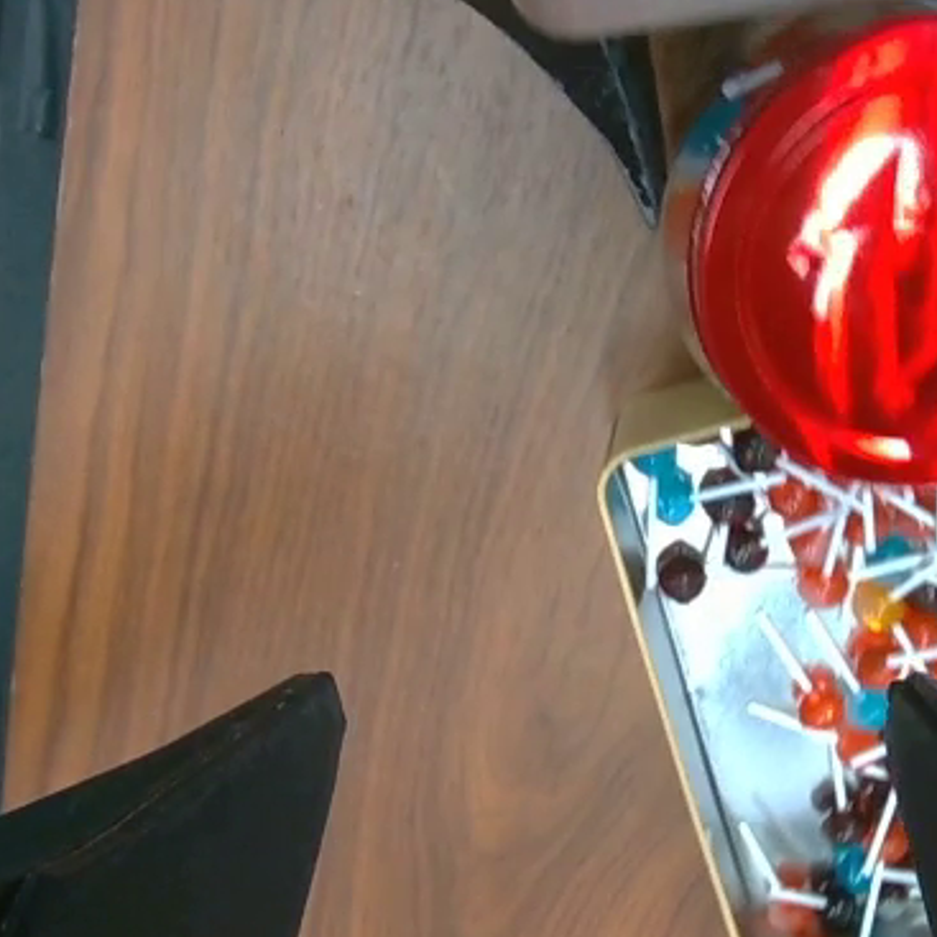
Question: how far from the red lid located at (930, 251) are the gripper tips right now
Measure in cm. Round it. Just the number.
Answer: 8

